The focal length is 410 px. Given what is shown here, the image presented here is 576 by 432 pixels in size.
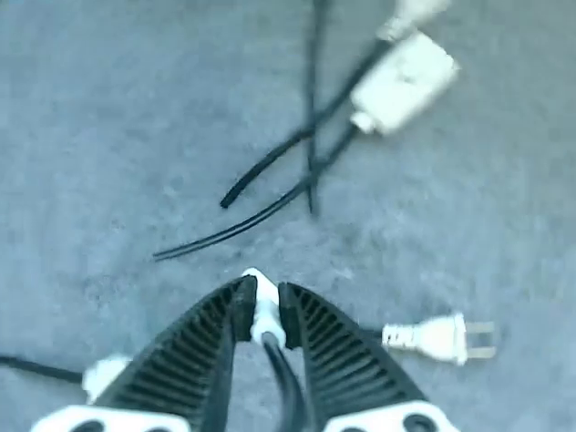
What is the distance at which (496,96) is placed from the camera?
0.228 meters

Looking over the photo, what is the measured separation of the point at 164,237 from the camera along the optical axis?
23.1 centimetres

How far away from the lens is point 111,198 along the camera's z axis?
238 millimetres

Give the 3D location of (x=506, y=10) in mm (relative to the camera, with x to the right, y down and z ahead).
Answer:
(128, -121, 238)

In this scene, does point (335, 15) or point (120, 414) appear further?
point (335, 15)

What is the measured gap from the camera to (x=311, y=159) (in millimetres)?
231

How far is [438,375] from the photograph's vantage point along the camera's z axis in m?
0.203

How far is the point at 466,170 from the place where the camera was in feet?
0.727

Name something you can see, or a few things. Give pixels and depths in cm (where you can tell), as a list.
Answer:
- small white plug (261, 315)
- loose two-prong plug (440, 338): 20.1 cm
- white outlet socket (405, 80): 21.6 cm

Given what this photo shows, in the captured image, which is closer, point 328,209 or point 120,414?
point 120,414

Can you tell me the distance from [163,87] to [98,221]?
3.44 inches

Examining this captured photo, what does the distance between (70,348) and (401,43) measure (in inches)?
9.90

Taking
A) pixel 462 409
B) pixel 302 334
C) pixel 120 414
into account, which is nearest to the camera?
pixel 120 414

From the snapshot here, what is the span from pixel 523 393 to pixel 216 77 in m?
0.235

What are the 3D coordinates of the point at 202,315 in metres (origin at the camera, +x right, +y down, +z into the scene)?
(-0.022, 0.026, 0.106)

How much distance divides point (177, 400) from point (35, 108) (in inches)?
9.35

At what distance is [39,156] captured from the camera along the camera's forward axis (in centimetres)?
24.7

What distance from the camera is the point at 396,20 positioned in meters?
0.242
